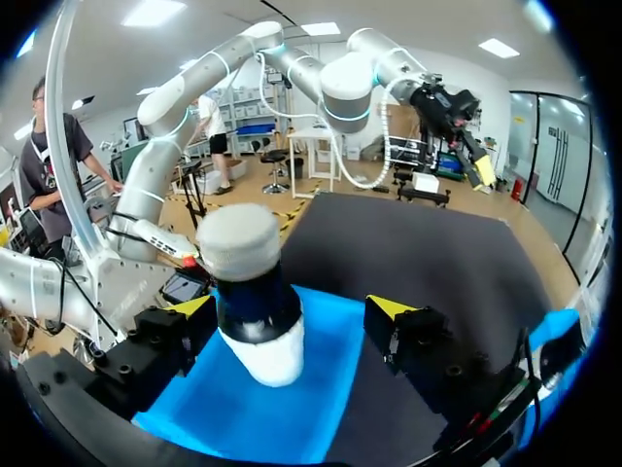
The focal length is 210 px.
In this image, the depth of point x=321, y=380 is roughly 0.187 m.
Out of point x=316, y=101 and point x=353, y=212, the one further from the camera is point x=353, y=212.
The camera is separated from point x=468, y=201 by 2.183 m.
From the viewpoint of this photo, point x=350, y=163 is 3.415 m away.
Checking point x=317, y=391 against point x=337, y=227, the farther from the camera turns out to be point x=337, y=227.
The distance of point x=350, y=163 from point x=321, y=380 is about 3.583 m.
